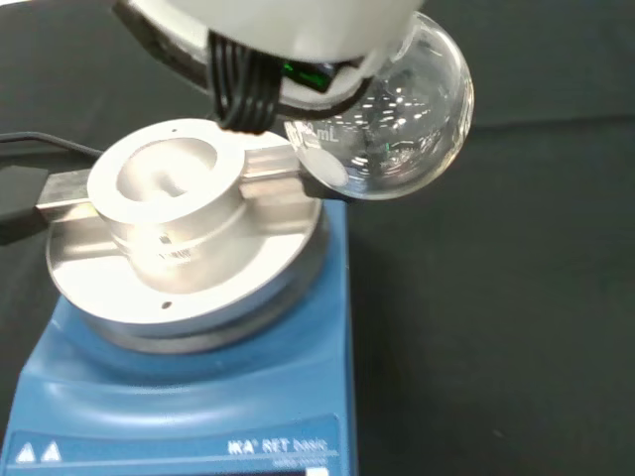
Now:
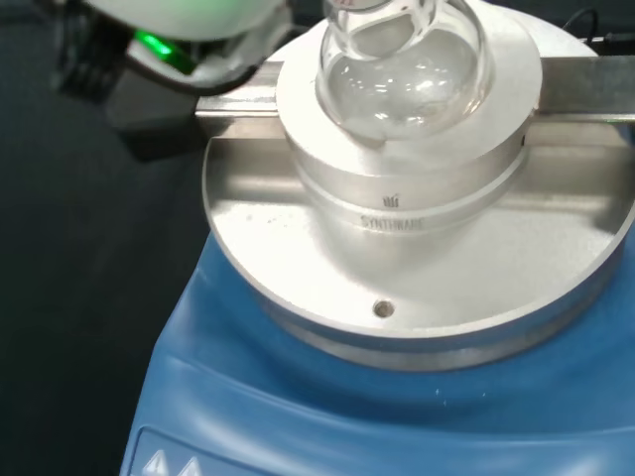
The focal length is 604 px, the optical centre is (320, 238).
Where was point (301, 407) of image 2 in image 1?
[127, 390]
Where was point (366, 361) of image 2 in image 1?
[168, 349]
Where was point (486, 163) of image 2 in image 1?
[219, 207]
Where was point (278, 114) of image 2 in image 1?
[89, 199]
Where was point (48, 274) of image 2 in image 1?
out of view
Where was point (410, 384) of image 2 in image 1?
[201, 360]
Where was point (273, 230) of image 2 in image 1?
[96, 275]
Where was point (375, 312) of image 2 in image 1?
[162, 307]
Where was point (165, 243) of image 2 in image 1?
[31, 321]
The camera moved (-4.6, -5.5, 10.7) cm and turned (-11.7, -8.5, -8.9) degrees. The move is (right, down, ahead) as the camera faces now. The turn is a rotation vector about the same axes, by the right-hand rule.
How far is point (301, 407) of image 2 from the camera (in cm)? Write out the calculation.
Match in image 1: (127, 390)
Lens distortion: small
Without the rotation = (127, 390) rotated by (11.7, 8.5, 8.9) degrees = (215, 238)
Parallax in y = 238 - 407 = -169 px
Pixels from centre = 238 - 238 = 0 px
Depth = (focal length * move down - pixels from centre * move ahead) / parallax = (604 * (-5.5) - 0 * 10.7) / (-169) = (-3322 - 0) / (-169) = -3322 / (-169) = 19.7 cm
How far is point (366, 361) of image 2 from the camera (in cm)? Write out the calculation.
Match in image 1: (168, 349)
Lens distortion: small
Without the rotation = (168, 349) rotated by (11.7, 8.5, 8.9) degrees = (257, 206)
Parallax in y = 206 - 361 = -155 px
Pixels from centre = 206 - 238 = -32 px
Depth = (focal length * move down - pixels from centre * move ahead) / parallax = (604 * (-5.5) - (-32) * 10.7) / (-155) = (-3322 - (-342.4)) / (-155) = -2979.6 / (-155) = 19.2 cm
